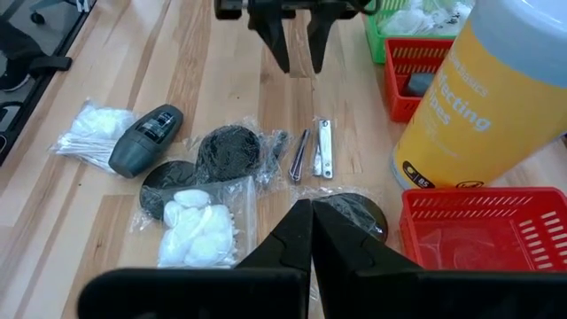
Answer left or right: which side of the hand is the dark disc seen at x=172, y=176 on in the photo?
Left.

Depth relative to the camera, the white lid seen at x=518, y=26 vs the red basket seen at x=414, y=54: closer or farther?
Closer.

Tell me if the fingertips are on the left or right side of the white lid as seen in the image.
Left.

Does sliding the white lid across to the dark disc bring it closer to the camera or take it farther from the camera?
Farther.

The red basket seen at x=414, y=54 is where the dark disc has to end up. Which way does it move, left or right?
Right.

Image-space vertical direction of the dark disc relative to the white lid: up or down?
Down.

